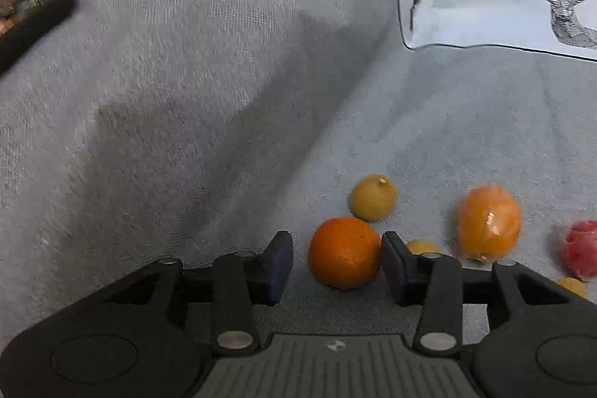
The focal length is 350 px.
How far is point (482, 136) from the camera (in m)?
0.248
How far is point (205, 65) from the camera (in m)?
0.111
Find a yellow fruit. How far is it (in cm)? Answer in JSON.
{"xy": [373, 197], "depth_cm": 20.5}
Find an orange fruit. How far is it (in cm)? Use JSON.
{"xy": [344, 247], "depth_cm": 15.1}
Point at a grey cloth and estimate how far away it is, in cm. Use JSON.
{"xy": [231, 71], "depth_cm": 11.9}
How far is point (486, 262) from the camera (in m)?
0.169
